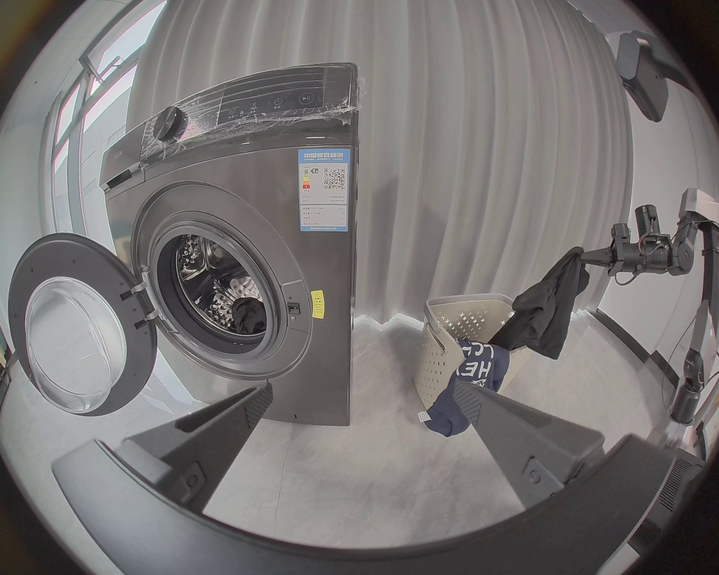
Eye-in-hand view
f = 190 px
Find a washing machine. Give the pixel, then the depth in cm. (Use can't see it if it's out of view.) -> (248,248), 28.5 cm
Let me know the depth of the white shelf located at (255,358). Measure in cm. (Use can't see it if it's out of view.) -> can't see it
Locate a dark cloth with one point. (Use can't see it if it's out of view.) -> (248,315)
How far into the scene is point (228,368), counting from the camera (cm)? -> approximately 42.5 cm
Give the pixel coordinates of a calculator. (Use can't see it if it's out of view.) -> can't see it
